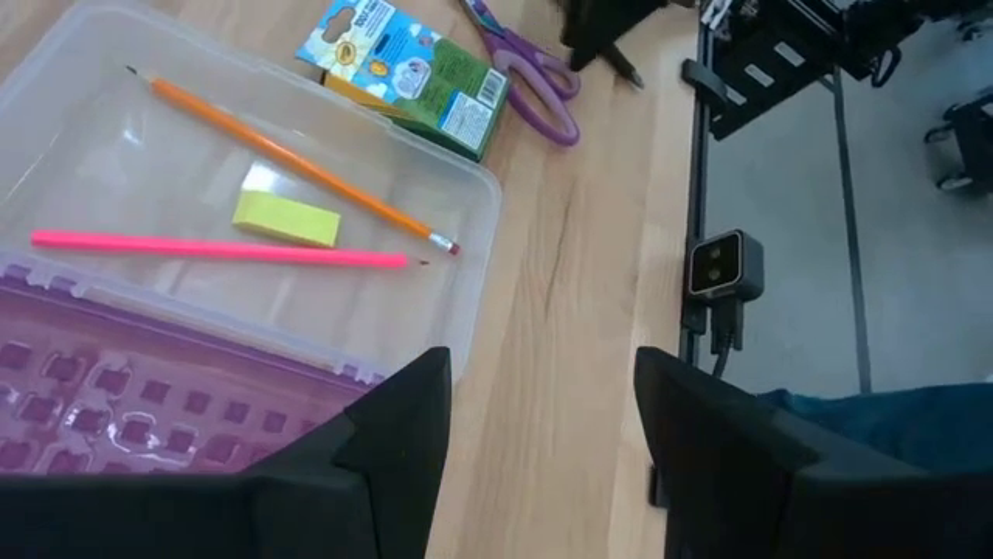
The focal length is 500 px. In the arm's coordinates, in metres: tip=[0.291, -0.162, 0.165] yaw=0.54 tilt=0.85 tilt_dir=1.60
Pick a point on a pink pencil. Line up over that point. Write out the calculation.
Pink pencil: pixel (50, 239)
Where the gripper would land: (358, 431)
Offset right in the picture ≈ -0.138 m
Offset up in the picture ≈ 0.072 m
Picture right, in the arm's axes = (cos(yaw), sin(yaw)) = (cos(0.54), sin(0.54)) = (0.858, 0.514)
Picture up, in the arm's axes = (-sin(yaw), cos(yaw)) = (-0.514, 0.858)
Move = offset right × picture right + offset up × picture up = -0.138 × (0.858, 0.514) + 0.072 × (-0.514, 0.858) = (-0.155, -0.009) m
Target = tip + move = (0.291, -0.162) + (-0.155, -0.009) = (0.136, -0.171) m
Distance to move = √((-0.155)² + (-0.009)²) = 0.155 m
Lined up to begin with (within 0.02 m)? 0.155 ≥ 0.02, so no
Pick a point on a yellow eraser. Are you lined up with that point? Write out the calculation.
Yellow eraser: pixel (273, 216)
Where the gripper would land: (358, 431)
Offset right in the picture ≈ -0.054 m
Offset up in the picture ≈ 0.101 m
Picture right, in the arm's axes = (cos(yaw), sin(yaw)) = (cos(0.54), sin(0.54)) = (0.858, 0.514)
Picture up, in the arm's axes = (-sin(yaw), cos(yaw)) = (-0.514, 0.858)
Move = offset right × picture right + offset up × picture up = -0.054 × (0.858, 0.514) + 0.101 × (-0.514, 0.858) = (-0.098, 0.059) m
Target = tip + move = (0.291, -0.162) + (-0.098, 0.059) = (0.193, -0.103) m
Distance to move = √((-0.098)² + 0.059²) = 0.114 m
Lined up (within 0.02 m)? 0.114 ≥ 0.02, so no
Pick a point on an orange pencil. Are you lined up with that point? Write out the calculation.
Orange pencil: pixel (166, 90)
Where the gripper would land: (358, 431)
Offset right in the picture ≈ -0.113 m
Offset up in the picture ≈ 0.160 m
Picture right, in the arm's axes = (cos(yaw), sin(yaw)) = (cos(0.54), sin(0.54)) = (0.858, 0.514)
Picture up, in the arm's axes = (-sin(yaw), cos(yaw)) = (-0.514, 0.858)
Move = offset right × picture right + offset up × picture up = -0.113 × (0.858, 0.514) + 0.160 × (-0.514, 0.858) = (-0.179, 0.079) m
Target = tip + move = (0.291, -0.162) + (-0.179, 0.079) = (0.112, -0.083) m
Distance to move = √((-0.179)² + 0.079²) = 0.196 m
Lined up (within 0.02 m)? 0.196 ≥ 0.02, so no
